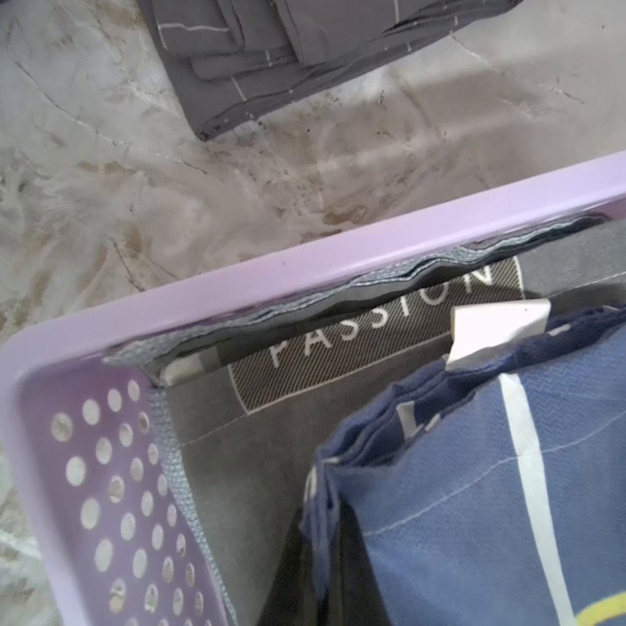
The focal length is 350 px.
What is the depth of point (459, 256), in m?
0.12
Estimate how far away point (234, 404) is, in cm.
12.1
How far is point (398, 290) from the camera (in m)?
0.13
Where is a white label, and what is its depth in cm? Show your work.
Location: (500, 331)
Edge pixels: (487, 303), (501, 344)
Span in the image = √((501 - 487)² + (344 - 303)²) = 43 px
Actual span ≈ 1.4 cm
Depth = focal length · actual span / span in the image = 350 · 1.4 / 43 = 11.4 cm
